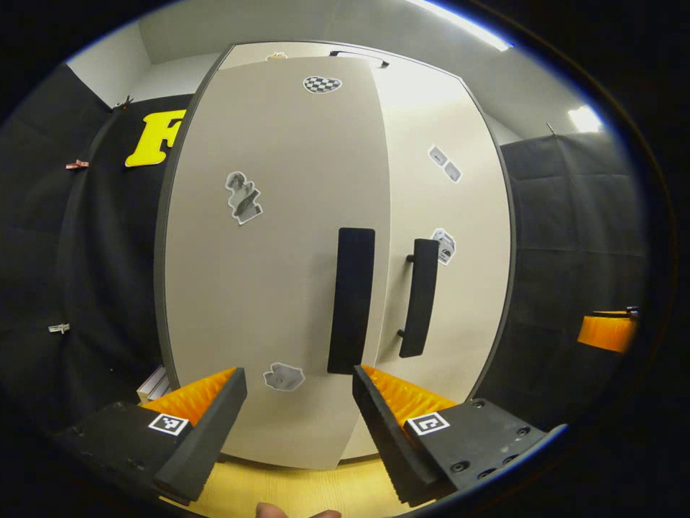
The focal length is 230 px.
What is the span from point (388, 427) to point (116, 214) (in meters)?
0.990

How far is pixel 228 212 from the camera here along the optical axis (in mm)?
204

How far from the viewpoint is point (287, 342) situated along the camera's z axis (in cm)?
20.6

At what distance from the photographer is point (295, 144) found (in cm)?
20.3

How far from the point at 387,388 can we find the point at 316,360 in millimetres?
113

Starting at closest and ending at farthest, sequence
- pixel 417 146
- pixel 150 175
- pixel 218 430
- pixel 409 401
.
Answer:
1. pixel 218 430
2. pixel 409 401
3. pixel 417 146
4. pixel 150 175

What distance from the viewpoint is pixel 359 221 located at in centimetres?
20.1

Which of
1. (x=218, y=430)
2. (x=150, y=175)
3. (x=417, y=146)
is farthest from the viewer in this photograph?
(x=150, y=175)

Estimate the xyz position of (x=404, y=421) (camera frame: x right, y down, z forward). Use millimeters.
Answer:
(31, 79, 74)

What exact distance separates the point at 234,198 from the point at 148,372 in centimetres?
93.8

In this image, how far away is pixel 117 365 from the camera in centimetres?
47.2

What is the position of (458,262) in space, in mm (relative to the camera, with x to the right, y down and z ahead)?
(148, 4, 272)

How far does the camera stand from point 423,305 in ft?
0.664

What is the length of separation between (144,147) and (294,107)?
87.2cm

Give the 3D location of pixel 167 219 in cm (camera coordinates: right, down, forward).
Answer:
(-19.8, -5.4, 20.0)

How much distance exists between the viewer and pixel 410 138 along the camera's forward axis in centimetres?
24.8

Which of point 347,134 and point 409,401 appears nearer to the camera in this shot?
point 409,401

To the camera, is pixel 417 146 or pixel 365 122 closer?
pixel 365 122

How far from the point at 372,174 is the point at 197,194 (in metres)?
0.185

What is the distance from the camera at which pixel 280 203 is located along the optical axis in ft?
0.667

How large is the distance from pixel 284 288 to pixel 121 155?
1.010m

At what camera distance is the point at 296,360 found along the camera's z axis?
0.207 meters

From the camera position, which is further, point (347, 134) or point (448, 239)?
point (448, 239)
